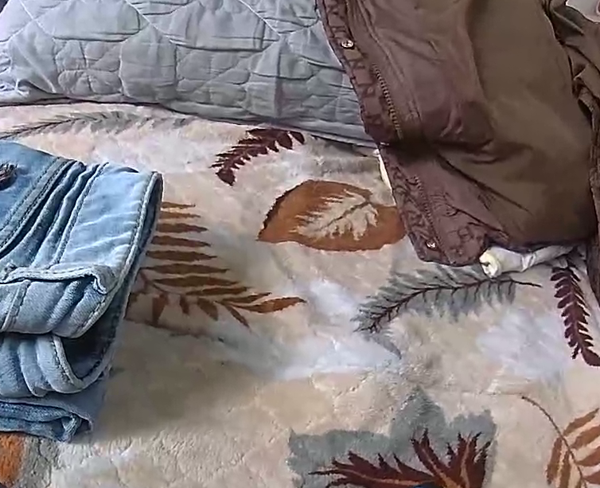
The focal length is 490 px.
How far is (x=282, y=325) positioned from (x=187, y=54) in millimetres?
321

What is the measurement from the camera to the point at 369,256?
42.1 centimetres

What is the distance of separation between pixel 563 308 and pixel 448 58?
0.264 meters

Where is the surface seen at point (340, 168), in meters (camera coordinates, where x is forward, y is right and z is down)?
(0.525, 0.044, -0.082)

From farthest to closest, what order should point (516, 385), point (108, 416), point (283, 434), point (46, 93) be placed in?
point (46, 93), point (516, 385), point (283, 434), point (108, 416)

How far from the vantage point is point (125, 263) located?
225mm

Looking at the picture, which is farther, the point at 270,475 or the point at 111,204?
the point at 111,204

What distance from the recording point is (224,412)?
246 mm

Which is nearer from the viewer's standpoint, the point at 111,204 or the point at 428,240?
the point at 111,204

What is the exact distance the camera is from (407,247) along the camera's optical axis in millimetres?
451

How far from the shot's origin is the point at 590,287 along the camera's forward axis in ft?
1.680

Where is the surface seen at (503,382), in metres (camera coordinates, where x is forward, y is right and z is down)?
(0.333, 0.154, 0.094)

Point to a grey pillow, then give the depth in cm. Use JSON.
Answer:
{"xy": [163, 11], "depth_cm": 46.9}

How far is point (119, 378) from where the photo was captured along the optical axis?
242 mm

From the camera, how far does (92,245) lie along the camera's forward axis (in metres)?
0.239

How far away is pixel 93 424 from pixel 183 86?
1.278ft

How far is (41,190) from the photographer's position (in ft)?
0.867

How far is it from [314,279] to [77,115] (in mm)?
325
